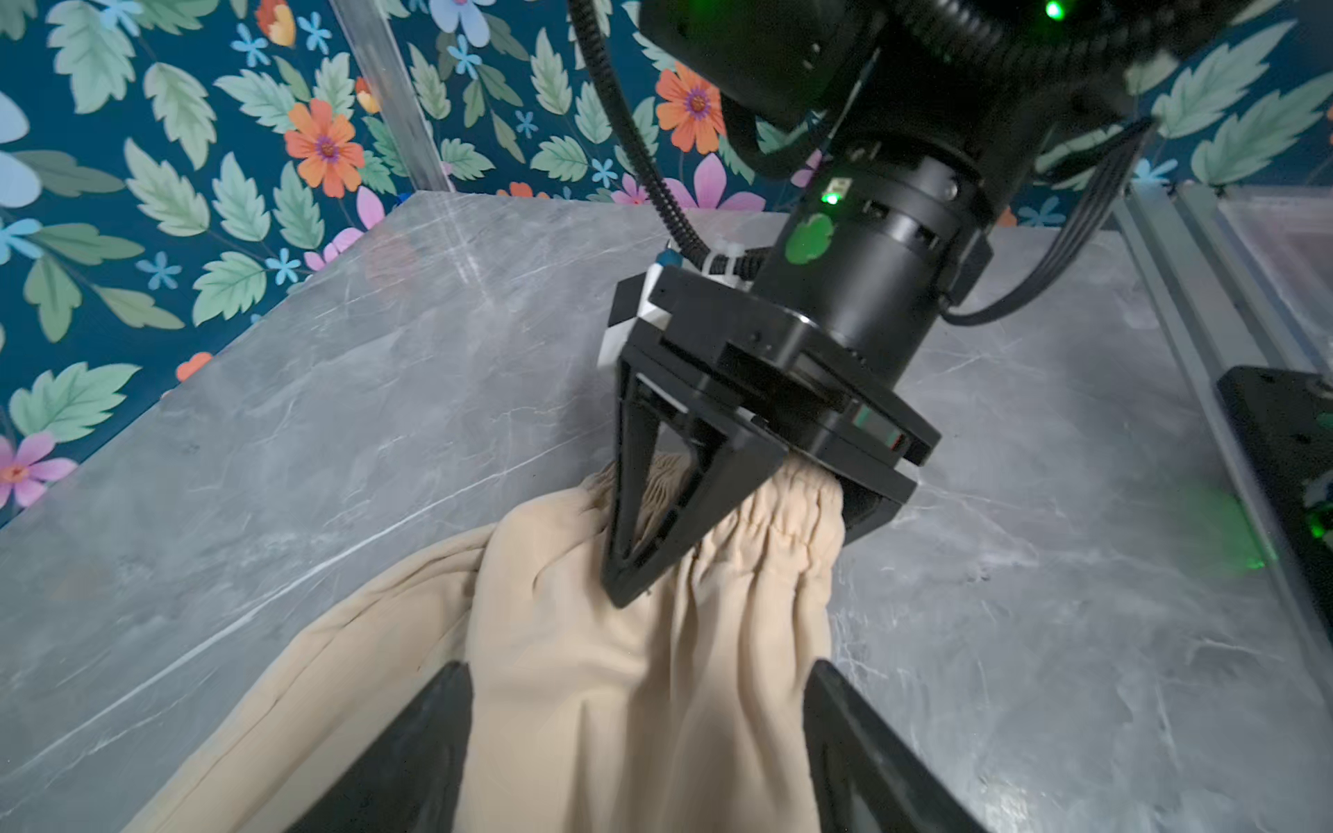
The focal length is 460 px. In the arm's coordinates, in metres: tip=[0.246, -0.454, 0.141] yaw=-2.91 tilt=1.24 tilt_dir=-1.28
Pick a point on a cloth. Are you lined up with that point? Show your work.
Cloth: pixel (632, 672)
Spot straight below the gripper: (683, 794)
Offset right in the picture ≈ -0.015 m
Offset up in the picture ≈ 0.031 m
Picture right, in the arm's axes = (cos(yaw), sin(yaw)) = (cos(-2.91), sin(-2.91)) = (-0.973, -0.230)
Picture up, in the arm's axes = (-sin(yaw), cos(yaw)) = (0.230, -0.973)
Move = offset right × picture right + offset up × picture up = -0.015 × (-0.973, -0.230) + 0.031 × (0.230, -0.973) = (0.022, -0.027) m
Target = tip + move = (0.246, -0.454) + (0.022, -0.027) = (0.268, -0.481) m
Distance to move = √(0.022² + (-0.027)²) = 0.035 m
Lined up (within 0.02 m)? 0.035 ≥ 0.02, so no
